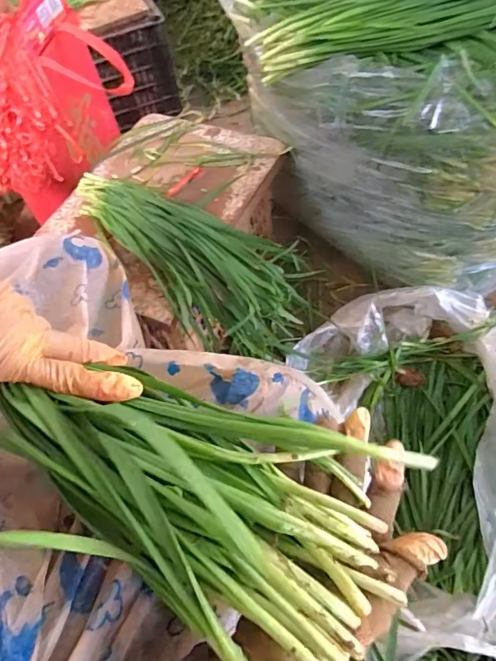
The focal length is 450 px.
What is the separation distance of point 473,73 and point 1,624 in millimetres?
642

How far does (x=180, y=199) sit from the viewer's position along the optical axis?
2.503ft

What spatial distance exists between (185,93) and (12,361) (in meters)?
1.27

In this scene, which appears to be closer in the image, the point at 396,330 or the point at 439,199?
the point at 439,199

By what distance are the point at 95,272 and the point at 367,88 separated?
1.299ft

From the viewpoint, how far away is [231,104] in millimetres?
1271

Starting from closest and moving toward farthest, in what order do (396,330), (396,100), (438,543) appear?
(438,543), (396,100), (396,330)

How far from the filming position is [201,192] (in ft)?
2.49

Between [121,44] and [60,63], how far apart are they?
1.150ft

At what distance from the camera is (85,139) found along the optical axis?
0.93m

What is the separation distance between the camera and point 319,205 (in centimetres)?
84.4

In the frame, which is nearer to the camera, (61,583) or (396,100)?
(61,583)

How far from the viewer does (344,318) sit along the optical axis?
0.78 meters

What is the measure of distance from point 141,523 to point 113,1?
124.4 cm

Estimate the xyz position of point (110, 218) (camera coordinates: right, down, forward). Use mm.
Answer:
(-218, -177, 705)

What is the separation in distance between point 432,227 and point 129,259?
47.4 cm

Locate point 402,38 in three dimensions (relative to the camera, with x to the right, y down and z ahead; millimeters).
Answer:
(189, -357, 545)

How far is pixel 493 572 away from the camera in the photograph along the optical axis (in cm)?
52.8

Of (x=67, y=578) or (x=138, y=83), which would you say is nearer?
(x=67, y=578)

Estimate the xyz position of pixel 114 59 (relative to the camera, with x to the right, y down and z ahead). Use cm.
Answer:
(-25.4, -51.8, 85.2)

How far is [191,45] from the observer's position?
4.567ft

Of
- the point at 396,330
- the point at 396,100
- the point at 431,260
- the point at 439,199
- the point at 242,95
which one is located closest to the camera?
the point at 396,100

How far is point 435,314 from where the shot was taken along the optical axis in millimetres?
797
